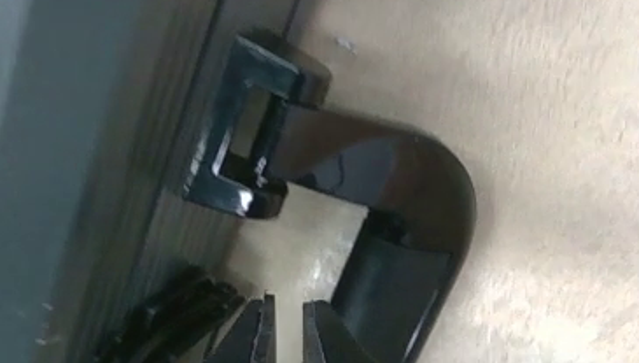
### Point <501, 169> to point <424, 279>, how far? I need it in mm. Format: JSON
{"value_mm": 34}

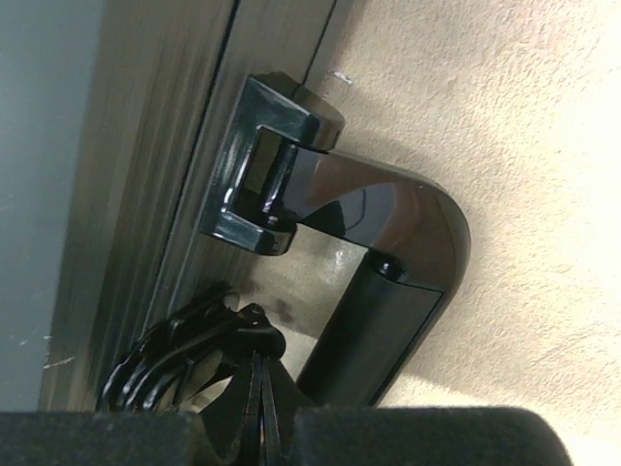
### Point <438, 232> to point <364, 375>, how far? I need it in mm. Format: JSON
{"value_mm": 47}

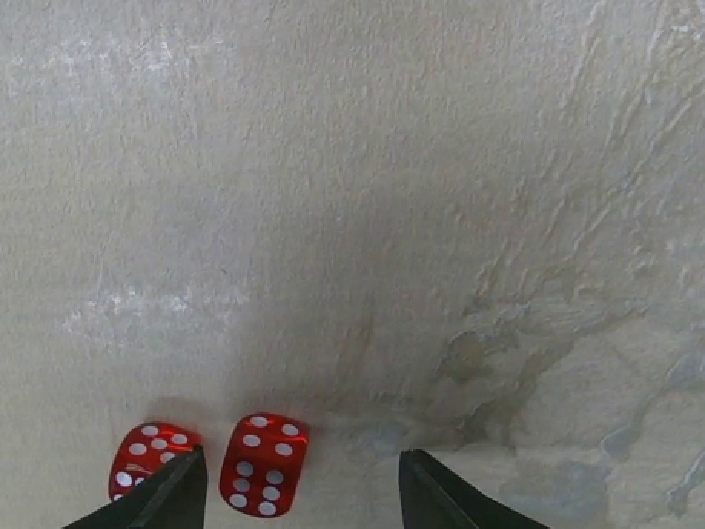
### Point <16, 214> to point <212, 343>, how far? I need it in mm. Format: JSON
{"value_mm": 54}

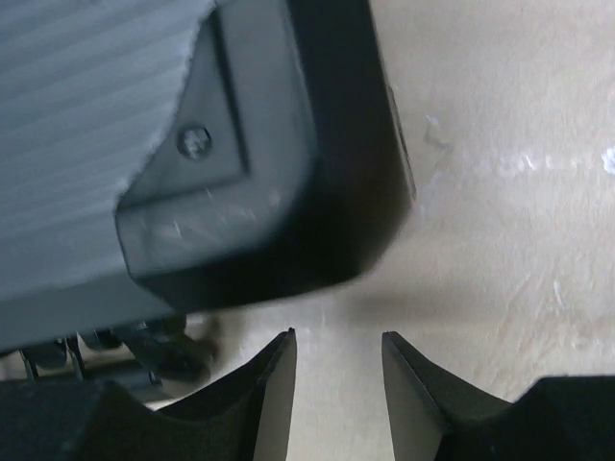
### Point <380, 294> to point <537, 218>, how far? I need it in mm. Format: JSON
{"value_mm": 69}

